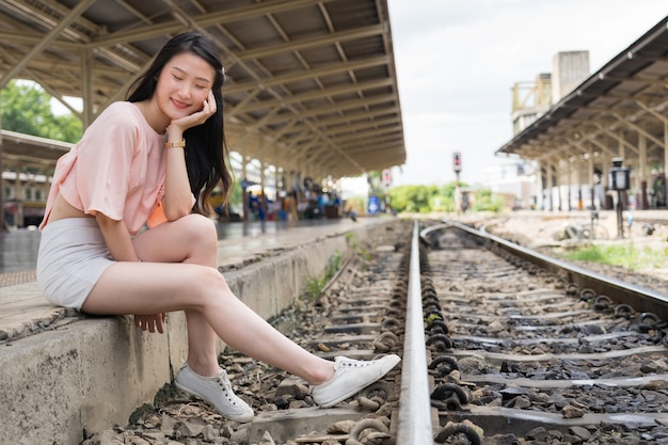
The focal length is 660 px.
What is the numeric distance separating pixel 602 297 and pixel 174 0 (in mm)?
8591

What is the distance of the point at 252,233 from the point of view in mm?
12195

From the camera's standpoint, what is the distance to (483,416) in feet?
7.48

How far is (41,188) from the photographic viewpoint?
116 ft

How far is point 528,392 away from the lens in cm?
263

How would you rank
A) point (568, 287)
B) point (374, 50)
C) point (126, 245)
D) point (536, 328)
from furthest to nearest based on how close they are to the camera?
1. point (374, 50)
2. point (568, 287)
3. point (536, 328)
4. point (126, 245)

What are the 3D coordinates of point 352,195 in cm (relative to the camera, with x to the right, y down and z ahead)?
(207, -295, 7275)

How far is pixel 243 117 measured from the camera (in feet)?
71.3

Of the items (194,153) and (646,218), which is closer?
(194,153)

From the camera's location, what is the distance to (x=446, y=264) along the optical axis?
957 centimetres

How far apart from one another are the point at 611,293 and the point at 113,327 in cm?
399

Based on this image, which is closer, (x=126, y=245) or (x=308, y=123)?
(x=126, y=245)

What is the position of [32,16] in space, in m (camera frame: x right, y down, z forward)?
(-4.90, -3.35, 10.69)

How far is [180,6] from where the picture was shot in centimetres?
1126

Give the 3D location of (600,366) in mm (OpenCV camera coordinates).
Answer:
(1292, 699, 3191)

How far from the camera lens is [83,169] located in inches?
88.3

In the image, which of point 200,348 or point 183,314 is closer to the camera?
point 200,348

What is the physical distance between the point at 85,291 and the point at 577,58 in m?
56.7

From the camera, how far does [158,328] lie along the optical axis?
8.39ft

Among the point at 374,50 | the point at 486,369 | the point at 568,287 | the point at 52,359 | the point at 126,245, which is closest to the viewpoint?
the point at 52,359

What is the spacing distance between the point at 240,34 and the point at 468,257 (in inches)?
265

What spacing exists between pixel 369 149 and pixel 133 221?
115ft

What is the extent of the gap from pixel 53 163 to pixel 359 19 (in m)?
18.6
